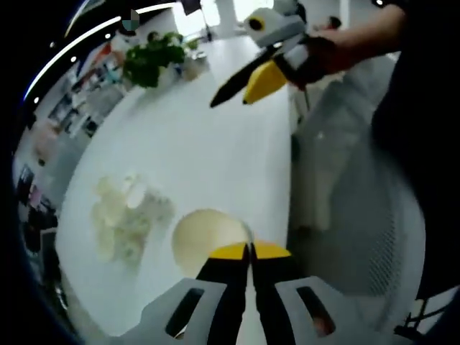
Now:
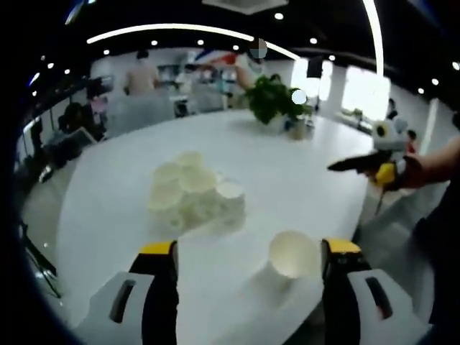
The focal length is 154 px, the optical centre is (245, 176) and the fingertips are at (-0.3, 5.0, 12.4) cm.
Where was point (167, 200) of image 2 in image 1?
[109, 242]
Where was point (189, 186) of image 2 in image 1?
[110, 219]
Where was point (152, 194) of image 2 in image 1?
[100, 243]
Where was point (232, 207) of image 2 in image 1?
[147, 209]
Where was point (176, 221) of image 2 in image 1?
[130, 250]
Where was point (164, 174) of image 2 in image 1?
[96, 217]
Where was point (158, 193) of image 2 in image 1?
[103, 239]
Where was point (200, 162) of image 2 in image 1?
[110, 183]
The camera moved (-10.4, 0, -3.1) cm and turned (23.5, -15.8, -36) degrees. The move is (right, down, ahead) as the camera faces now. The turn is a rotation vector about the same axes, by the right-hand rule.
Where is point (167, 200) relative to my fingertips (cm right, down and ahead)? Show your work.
In image 1: (109, 242)
Lens distortion: too large to triangulate
Depth by eye ≈ 23.1 cm
Right of the camera ≈ -13.1 cm
Down from the camera ≈ 4.0 cm
Offset = (right, down, depth) - fingertips = (-13.1, 4.0, 23.1) - (-0.3, 5.0, 12.4) = (-12.8, -1.0, 10.7) cm
Is that point where the fingertips would close? no
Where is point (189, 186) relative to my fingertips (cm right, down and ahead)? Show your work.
In image 1: (110, 219)
Lens distortion: too large to triangulate
Depth by eye ≈ 26.4 cm
Right of the camera ≈ -10.1 cm
Down from the camera ≈ 1.7 cm
Offset = (right, down, depth) - fingertips = (-10.1, 1.7, 26.4) - (-0.3, 5.0, 12.4) = (-9.8, -3.3, 14.0) cm
Is that point where the fingertips would close? no
